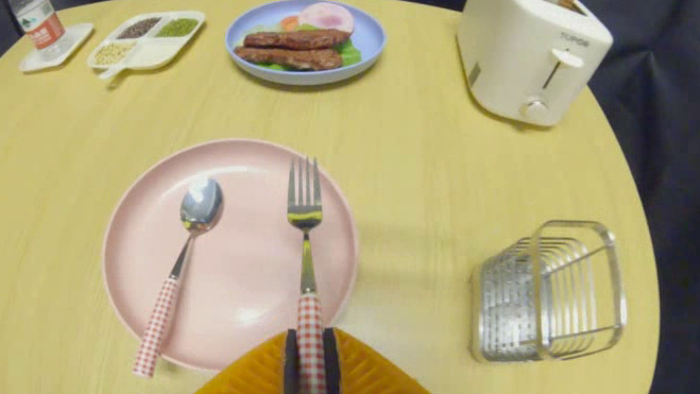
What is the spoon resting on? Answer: The spoon is resting on the pink plate.
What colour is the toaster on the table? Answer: The toaster is white.
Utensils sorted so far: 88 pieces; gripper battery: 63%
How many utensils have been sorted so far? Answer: 88 pieces
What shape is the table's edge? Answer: Rounded
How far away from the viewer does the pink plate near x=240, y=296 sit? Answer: 241 millimetres
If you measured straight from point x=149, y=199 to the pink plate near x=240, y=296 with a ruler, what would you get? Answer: 125 millimetres
